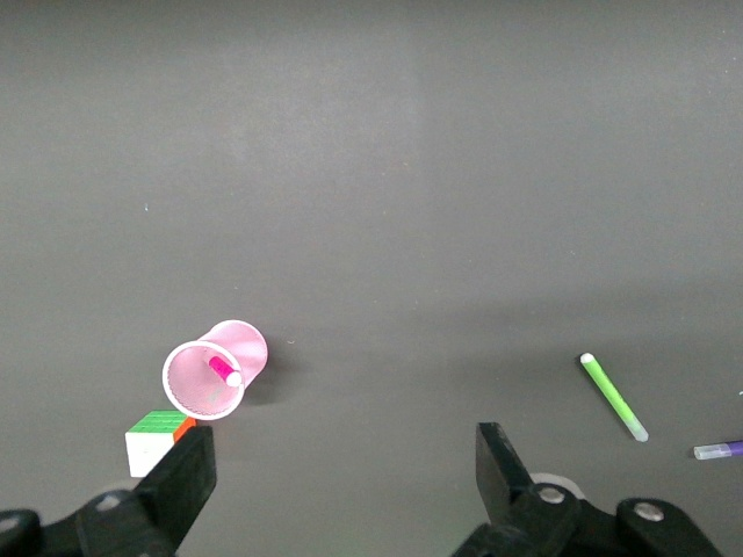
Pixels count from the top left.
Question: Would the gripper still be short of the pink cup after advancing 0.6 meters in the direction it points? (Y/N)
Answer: N

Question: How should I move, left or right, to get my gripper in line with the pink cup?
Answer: left

